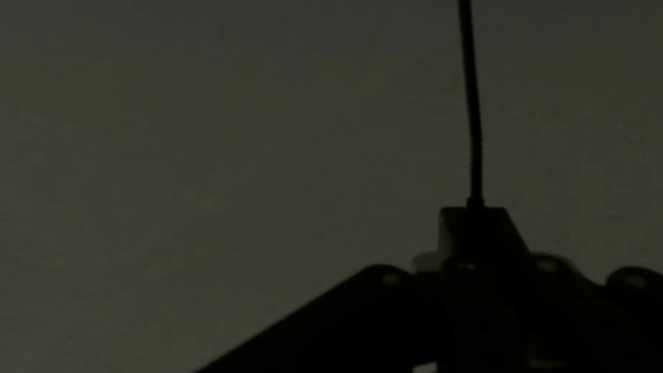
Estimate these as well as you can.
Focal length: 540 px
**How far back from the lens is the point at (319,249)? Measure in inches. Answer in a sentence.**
Relative to the camera, the point at (319,249) sits at a depth of 12.3 in.

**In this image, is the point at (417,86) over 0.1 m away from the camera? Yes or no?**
yes

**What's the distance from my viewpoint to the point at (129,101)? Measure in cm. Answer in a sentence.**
The point at (129,101) is at a depth of 28.3 cm.

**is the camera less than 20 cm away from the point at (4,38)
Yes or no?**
no

